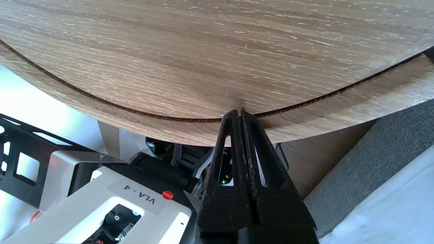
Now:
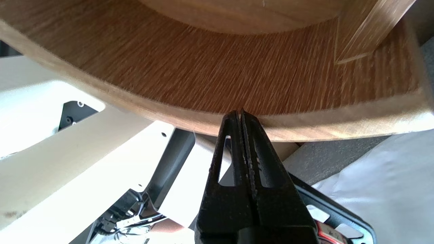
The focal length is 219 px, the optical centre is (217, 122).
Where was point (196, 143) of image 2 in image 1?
hidden
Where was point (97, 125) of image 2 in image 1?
[145, 232]
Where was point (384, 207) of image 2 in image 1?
out of view
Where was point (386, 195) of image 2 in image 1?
out of view
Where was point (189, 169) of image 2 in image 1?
out of view
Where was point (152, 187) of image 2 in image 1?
out of view
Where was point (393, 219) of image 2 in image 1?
out of view
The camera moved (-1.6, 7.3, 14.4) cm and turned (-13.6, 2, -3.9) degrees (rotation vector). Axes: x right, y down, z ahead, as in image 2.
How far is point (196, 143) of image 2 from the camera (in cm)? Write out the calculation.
Same point in image 1: hidden, so can't triangulate
Estimated depth: about 27.9 cm
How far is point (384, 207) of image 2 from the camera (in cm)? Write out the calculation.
Same point in image 1: out of view, so can't triangulate
Estimated depth: about 34.8 cm
